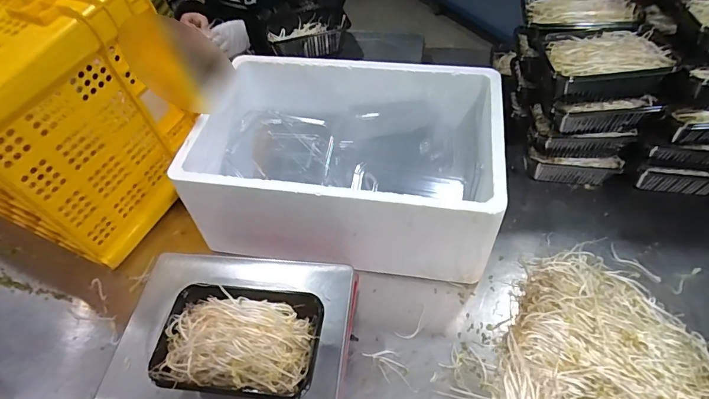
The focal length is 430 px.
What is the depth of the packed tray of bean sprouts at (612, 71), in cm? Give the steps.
Edges: (543, 68), (678, 62)
Physical size ≈ 21.0 cm
Size in pixels = √((678 − 543)² + (68 − 62)²) = 135 px
Depth = focal length × physical size ÷ size in pixels = 430 × 21.0 ÷ 135 = 66.9 cm
